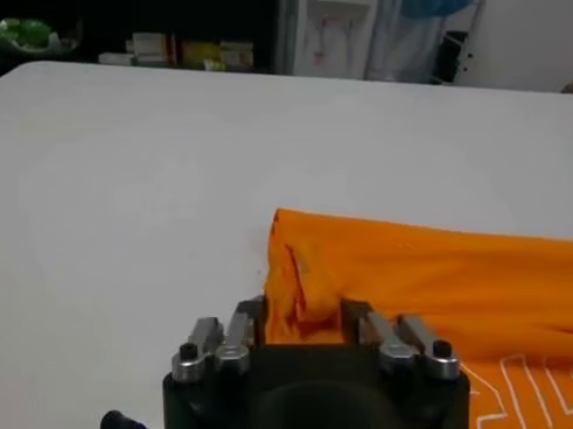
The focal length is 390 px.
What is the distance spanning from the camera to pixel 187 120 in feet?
1.41

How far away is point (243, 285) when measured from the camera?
0.25 meters

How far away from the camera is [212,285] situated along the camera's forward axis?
0.24m

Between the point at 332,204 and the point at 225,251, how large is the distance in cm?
10.4

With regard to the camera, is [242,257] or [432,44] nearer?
[242,257]

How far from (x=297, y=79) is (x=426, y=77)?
164.0cm

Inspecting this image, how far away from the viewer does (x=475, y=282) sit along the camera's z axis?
0.812ft

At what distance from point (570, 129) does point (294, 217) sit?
460mm

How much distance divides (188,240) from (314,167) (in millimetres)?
152

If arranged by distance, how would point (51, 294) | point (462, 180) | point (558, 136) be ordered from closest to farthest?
point (51, 294), point (462, 180), point (558, 136)

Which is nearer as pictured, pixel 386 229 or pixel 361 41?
pixel 386 229

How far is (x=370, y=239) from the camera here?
27.1 cm

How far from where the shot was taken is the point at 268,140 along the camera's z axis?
1.338 feet

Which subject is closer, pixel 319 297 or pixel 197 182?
pixel 319 297

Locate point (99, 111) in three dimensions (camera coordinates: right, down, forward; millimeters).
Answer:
(-210, -116, 427)

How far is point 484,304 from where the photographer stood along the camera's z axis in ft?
0.81

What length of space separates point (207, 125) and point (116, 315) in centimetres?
25.7

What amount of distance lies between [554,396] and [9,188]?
0.41 meters

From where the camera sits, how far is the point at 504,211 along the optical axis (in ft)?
1.11

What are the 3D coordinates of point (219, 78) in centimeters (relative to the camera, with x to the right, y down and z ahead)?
(-9.5, -19.3, 54.5)

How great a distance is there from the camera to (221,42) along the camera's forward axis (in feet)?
5.61

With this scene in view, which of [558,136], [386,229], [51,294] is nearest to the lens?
[51,294]

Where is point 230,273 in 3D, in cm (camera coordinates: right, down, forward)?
(-3.7, 3.9, 25.3)
